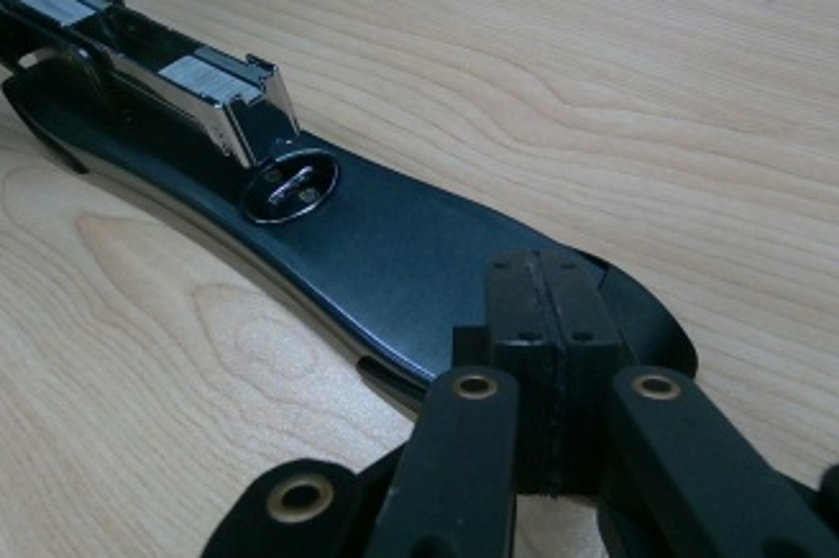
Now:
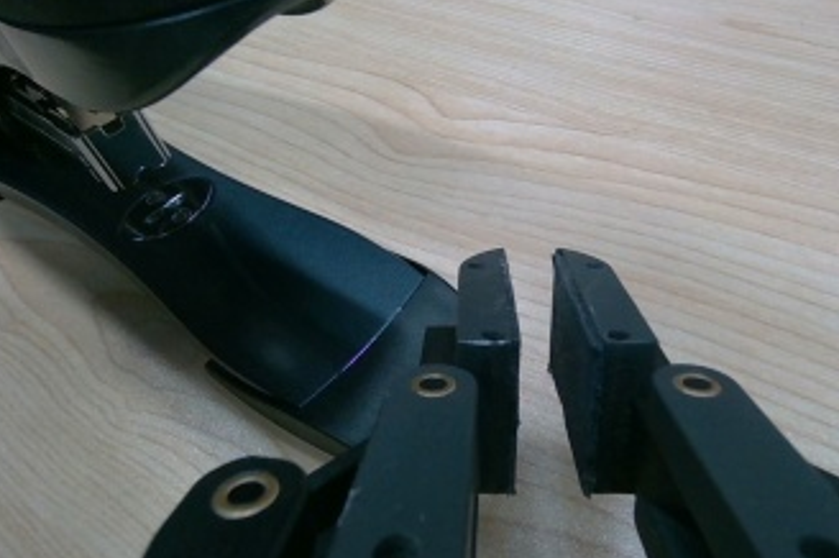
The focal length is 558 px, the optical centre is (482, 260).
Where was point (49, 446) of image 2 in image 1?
[161, 459]
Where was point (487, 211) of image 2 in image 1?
[627, 214]
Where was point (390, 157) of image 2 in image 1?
[508, 146]
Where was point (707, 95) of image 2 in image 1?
out of view
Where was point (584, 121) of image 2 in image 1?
[724, 117]
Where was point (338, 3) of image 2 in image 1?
out of view
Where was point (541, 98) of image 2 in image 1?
[670, 87]
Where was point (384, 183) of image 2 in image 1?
[506, 175]
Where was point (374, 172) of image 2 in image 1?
[492, 162]
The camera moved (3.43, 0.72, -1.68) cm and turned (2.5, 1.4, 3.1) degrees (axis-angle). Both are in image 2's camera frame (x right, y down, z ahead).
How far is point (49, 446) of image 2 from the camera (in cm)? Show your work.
Same point in image 1: (161, 459)
Lens distortion: small
Corrected for the turn = (161, 459) rotated by (-2.5, -1.4, -3.1) degrees = (149, 508)
Disparity in x = 149 − 49 = 100 px
Pixels from centre = 149 − 482 = -333 px
Depth = (focal length × move right − pixels from centre × move ahead) ÷ disparity = (558 × 3.43 − (-333) × (-1.68)) ÷ 100 = (1913.94 − 559.44) ÷ 100 = 1354.5 ÷ 100 = 13.5 cm
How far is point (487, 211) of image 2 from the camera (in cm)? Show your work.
Same point in image 1: (627, 214)
Lens distortion: small
Corrected for the turn = (627, 214) rotated by (-2.5, -1.4, -3.1) degrees = (610, 231)
Disparity in x = 610 − 487 = 123 px
Pixels from centre = 610 − 482 = 128 px
Depth = (focal length × move right − pixels from centre × move ahead) ÷ disparity = (558 × 3.43 − 128 × (-1.68)) ÷ 123 = (1913.94 − (-215.04)) ÷ 123 = 2128.98 ÷ 123 = 17.3 cm
